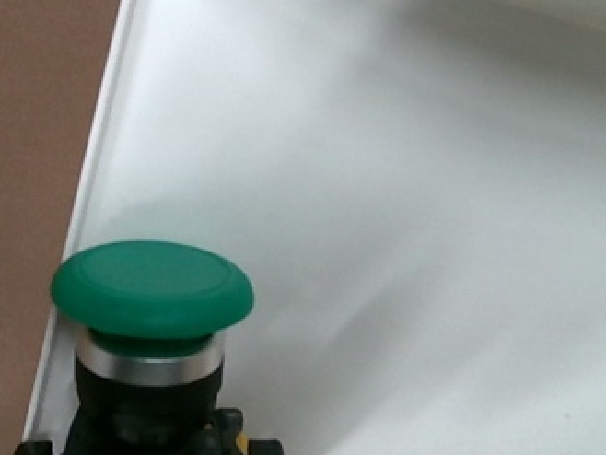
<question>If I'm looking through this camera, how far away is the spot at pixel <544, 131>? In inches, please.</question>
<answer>6.3 in</answer>
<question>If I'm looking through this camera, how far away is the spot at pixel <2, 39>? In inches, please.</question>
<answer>8.4 in</answer>
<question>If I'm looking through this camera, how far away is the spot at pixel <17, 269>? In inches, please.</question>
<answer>9.1 in</answer>
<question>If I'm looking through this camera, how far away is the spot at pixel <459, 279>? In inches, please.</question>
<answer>6.7 in</answer>
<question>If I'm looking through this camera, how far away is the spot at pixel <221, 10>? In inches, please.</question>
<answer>5.9 in</answer>
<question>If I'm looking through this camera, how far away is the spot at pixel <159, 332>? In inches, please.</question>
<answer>5.0 in</answer>
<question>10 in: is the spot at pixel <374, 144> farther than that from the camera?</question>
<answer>no</answer>
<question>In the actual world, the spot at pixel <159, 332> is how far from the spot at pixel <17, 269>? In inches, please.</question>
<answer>5.0 in</answer>
